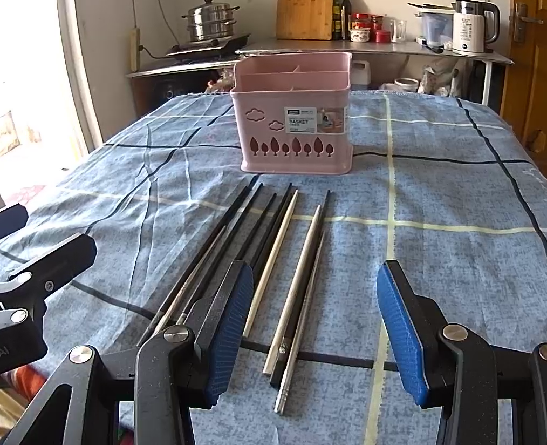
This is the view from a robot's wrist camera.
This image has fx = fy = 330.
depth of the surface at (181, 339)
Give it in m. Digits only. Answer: 0.080
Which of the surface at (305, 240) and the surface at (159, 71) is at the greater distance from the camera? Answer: surface at (159, 71)
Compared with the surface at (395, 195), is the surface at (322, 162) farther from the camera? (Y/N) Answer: Y
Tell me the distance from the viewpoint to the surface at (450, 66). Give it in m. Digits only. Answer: 1.318
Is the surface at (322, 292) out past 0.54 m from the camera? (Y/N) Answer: N
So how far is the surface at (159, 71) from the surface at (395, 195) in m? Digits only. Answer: 1.488
